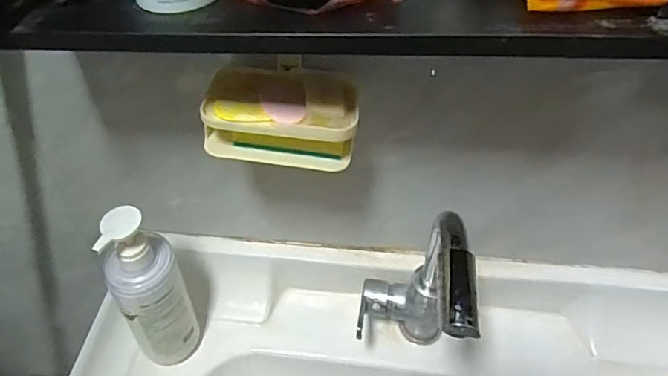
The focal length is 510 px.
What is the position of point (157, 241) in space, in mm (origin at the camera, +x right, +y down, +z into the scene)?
(-196, 59, 544)

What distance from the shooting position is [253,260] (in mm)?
676

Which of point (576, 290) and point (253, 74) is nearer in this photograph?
point (253, 74)

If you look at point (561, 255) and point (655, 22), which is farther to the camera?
point (561, 255)

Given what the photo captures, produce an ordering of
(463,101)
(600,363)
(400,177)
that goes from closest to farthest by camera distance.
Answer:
(463,101) < (400,177) < (600,363)

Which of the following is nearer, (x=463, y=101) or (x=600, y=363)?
(x=463, y=101)

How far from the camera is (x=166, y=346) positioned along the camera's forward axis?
598mm

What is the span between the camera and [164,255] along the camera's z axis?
537 millimetres

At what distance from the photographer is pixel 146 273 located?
52.2 cm

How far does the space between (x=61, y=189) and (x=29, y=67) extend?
205mm

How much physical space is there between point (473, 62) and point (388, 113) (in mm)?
95

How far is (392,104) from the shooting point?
0.534m

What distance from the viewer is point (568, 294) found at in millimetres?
666

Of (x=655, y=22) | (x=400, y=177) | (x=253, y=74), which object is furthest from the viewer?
(x=400, y=177)

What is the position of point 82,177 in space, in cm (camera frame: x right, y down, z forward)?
(-32.9, -1.3, 62.6)

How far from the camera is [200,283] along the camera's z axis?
686 millimetres

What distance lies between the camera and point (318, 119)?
1.389 feet

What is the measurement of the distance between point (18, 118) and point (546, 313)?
682 millimetres

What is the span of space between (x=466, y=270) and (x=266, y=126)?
0.643ft

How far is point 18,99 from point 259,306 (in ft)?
1.312

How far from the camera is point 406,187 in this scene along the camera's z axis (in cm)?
59.7

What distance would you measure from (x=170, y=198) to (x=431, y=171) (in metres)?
0.317

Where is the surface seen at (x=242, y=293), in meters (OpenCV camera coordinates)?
(-0.125, 0.141, 0.684)
